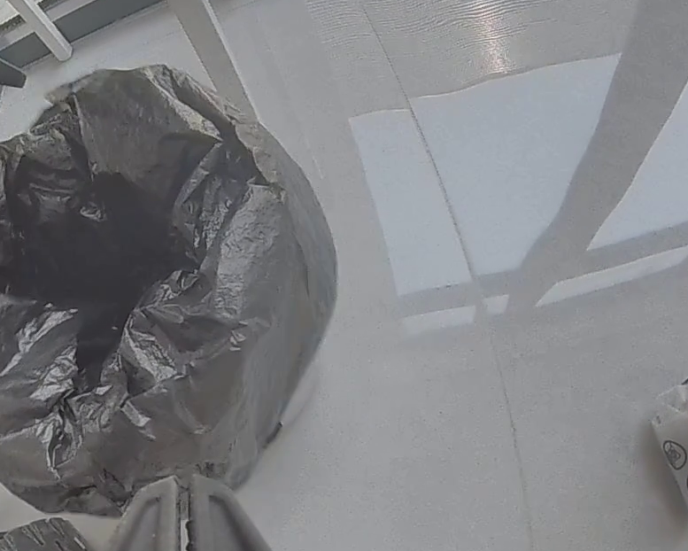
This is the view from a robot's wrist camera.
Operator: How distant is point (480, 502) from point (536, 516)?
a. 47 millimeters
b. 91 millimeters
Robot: a
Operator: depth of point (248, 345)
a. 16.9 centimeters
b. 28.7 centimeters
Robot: a
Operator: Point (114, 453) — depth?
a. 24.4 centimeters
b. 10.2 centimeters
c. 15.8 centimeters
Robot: c
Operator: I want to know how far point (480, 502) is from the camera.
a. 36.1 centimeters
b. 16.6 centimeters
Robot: a
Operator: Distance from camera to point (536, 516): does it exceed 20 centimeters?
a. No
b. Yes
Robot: b
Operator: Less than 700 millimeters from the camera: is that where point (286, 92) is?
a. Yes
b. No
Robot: a
